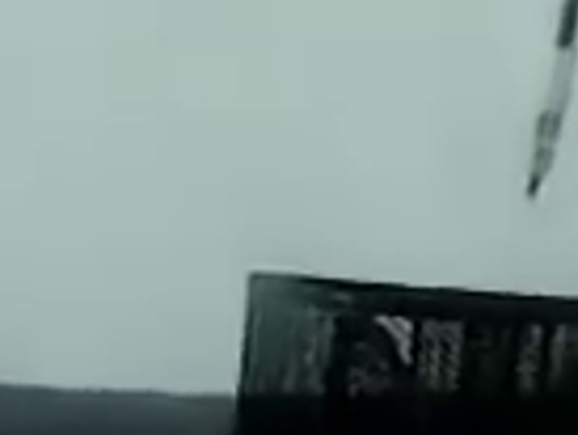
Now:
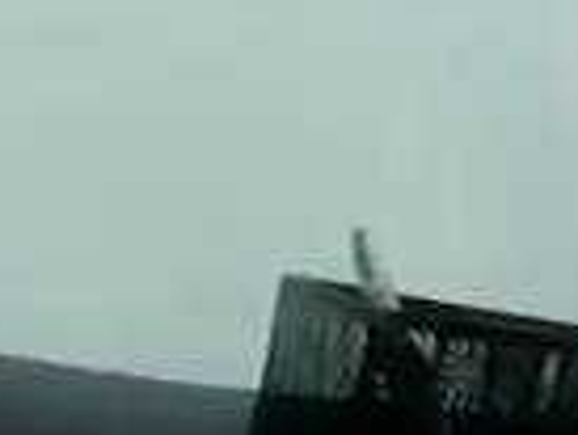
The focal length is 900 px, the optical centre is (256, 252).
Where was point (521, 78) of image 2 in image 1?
[474, 56]
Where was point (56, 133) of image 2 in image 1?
[14, 153]
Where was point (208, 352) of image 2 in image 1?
[186, 359]
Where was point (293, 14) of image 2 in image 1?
[240, 13]
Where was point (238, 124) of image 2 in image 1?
[195, 128]
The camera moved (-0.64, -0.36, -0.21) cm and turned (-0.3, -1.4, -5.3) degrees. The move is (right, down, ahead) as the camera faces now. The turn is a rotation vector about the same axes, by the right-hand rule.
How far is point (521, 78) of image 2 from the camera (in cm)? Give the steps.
Match in image 1: (474, 56)
Lens distortion: too large to triangulate
Depth by eye ≈ 70.6 cm
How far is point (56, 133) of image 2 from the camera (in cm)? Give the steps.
Match in image 1: (14, 153)
Lens distortion: too large to triangulate
Depth by eye ≈ 58.3 cm
